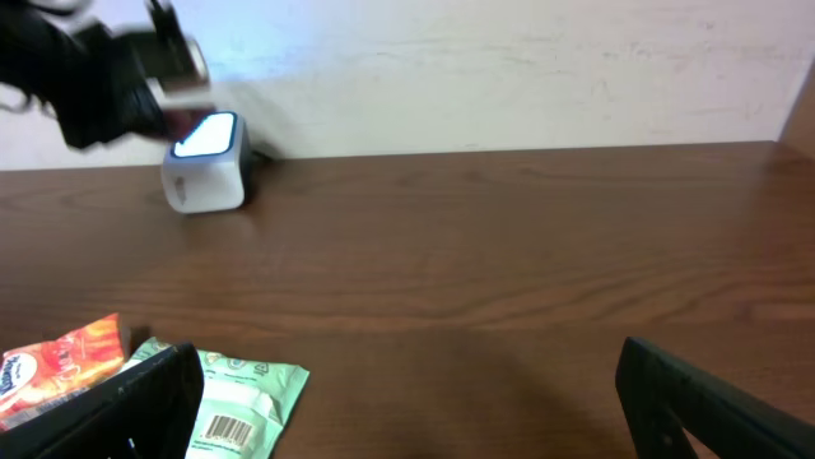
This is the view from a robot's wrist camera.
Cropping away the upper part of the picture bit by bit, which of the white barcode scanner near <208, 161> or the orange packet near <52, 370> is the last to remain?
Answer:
The orange packet.
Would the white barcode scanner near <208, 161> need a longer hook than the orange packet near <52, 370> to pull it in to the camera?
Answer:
Yes.
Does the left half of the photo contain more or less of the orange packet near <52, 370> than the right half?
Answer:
More.
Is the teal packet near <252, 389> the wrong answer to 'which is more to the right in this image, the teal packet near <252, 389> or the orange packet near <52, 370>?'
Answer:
No.
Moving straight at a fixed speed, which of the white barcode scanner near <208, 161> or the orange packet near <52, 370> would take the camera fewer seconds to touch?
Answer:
The orange packet.
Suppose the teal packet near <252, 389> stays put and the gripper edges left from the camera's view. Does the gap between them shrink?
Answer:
Yes.
